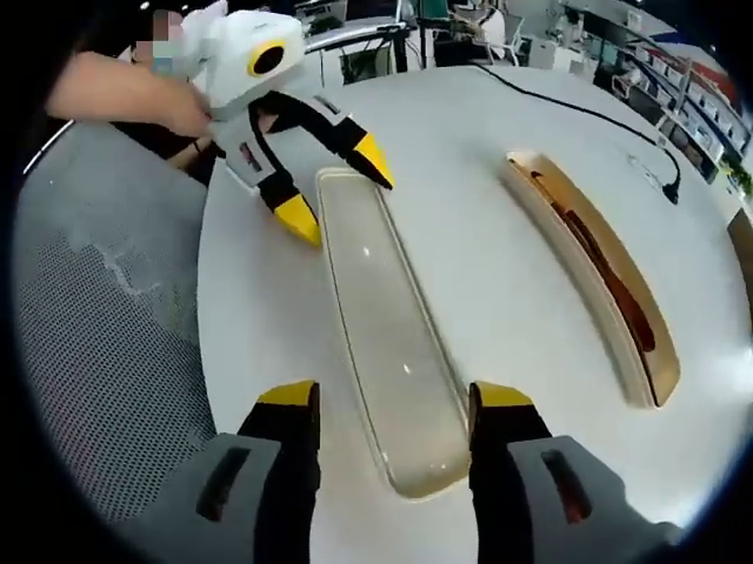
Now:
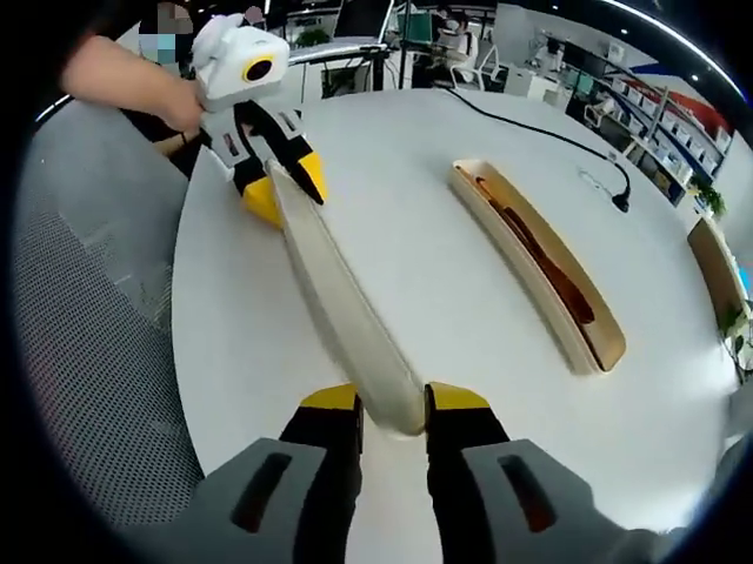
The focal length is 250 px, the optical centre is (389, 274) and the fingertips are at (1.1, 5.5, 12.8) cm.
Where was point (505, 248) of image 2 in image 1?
[567, 257]
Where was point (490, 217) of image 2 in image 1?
[549, 220]
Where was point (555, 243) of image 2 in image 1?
[621, 255]
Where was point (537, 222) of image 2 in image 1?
[602, 229]
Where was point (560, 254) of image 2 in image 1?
[625, 267]
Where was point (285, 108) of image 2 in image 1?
[316, 92]
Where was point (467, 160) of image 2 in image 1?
[521, 152]
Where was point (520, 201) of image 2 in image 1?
[584, 204]
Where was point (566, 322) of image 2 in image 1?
[626, 344]
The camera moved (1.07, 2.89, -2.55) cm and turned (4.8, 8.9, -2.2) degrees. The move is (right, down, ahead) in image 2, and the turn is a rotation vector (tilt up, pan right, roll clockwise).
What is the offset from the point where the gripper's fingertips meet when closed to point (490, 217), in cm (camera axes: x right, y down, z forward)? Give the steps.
In image 1: (549, 220)
Lens distortion: noticeable, but triangulation still works here
With the camera's turn undone = (549, 220) rotated by (-4.8, -8.9, 2.2) degrees = (499, 250)
Shift in y = 250 - 217 = 33 px
Pixels from centre = 250 - 274 = -24 px
Depth = (focal length × move down - pixels from centre × move ahead) / shift = (250 × 2.89 - (-24) × (-2.55)) / 33 = (722.5 - 61.2) / 33 = 661.3 / 33 = 20.0 cm
Right of the camera ≈ 8.7 cm
Down from the camera ≈ -4.9 cm
From the fingertips = (right, down, depth) - fingertips = (8.7, -4.9, 20.0) - (1.1, 5.5, 12.8) = (7.6, -10.4, 7.2) cm
Between the fingers? no
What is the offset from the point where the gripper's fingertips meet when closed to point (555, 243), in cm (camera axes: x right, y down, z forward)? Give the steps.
In image 1: (621, 255)
Lens distortion: noticeable, but triangulation still works here
With the camera's turn undone = (621, 255) rotated by (-4.8, -8.9, 2.2) degrees = (557, 284)
Shift in y = 284 - 243 = 41 px
Pixels from centre = 284 - 274 = 10 px
Depth = (focal length × move down - pixels from centre × move ahead) / shift = (250 × 2.89 - 10 × (-2.55)) / 41 = (722.5 - (-25.5)) / 41 = 748 / 41 = 18.2 cm
Right of the camera ≈ 14.6 cm
Down from the camera ≈ -2.7 cm
From the fingertips = (right, down, depth) - fingertips = (14.6, -2.7, 18.2) - (1.1, 5.5, 12.8) = (13.5, -8.2, 5.4) cm
Between the fingers? no
